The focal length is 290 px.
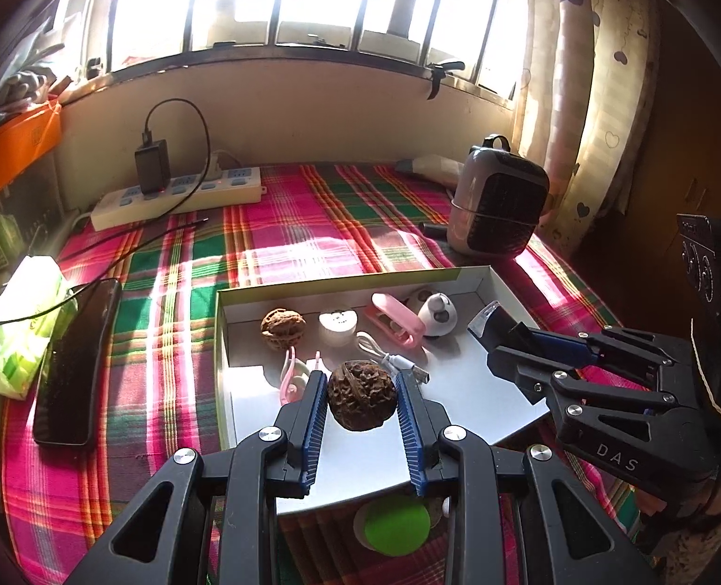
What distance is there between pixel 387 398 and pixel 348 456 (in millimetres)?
74

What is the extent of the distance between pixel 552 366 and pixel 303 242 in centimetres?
25.2

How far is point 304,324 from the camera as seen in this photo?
0.647 feet

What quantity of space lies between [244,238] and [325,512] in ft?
0.861

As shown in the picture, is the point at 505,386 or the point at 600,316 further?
the point at 600,316

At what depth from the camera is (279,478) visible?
6.2 cm

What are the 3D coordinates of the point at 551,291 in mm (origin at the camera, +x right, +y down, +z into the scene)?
(252, -4, 323)

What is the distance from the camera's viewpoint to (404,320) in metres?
0.208

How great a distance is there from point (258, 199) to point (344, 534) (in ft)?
1.194

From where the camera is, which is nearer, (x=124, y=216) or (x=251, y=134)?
(x=124, y=216)

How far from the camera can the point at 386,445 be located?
16.0cm

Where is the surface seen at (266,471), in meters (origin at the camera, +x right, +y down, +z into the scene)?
(-0.025, 0.048, 0.064)

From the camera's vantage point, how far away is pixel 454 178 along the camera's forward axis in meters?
0.462

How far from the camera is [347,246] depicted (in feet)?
0.999

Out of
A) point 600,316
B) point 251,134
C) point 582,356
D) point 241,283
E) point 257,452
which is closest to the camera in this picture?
point 257,452

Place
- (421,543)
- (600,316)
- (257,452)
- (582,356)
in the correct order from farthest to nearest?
(600,316), (582,356), (421,543), (257,452)

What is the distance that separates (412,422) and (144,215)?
389 mm

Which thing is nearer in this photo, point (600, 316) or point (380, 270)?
point (380, 270)

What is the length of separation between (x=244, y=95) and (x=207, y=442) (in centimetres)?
46.6

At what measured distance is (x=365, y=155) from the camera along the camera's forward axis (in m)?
0.512

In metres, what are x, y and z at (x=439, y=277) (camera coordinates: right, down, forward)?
(0.069, -0.014, 0.247)

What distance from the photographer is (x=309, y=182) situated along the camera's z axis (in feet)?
1.372

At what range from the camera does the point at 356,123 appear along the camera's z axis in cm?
45.9
